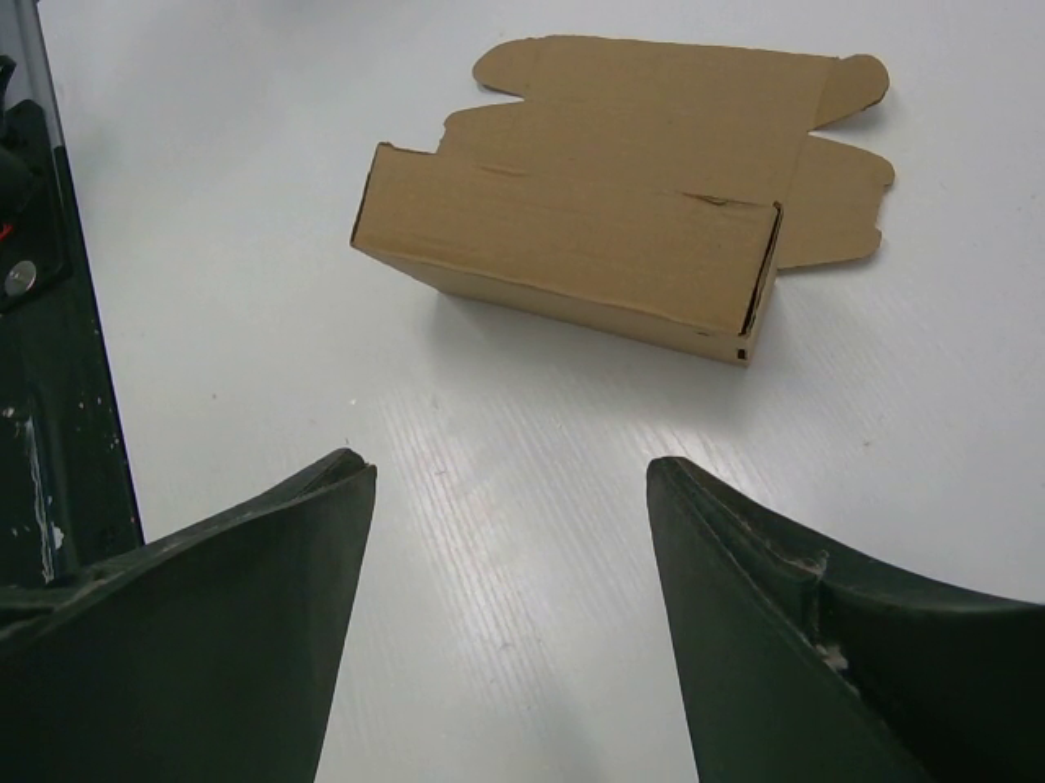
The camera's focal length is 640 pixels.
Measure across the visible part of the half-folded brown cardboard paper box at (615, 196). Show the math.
True size ≈ 25.4 cm
Edge pixels: (368, 180), (876, 213)
Apparent size = √((876 - 368)² + (213 - 180)²) = 509 px
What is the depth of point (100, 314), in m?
0.455
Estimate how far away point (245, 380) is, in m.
0.402
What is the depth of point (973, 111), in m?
0.328
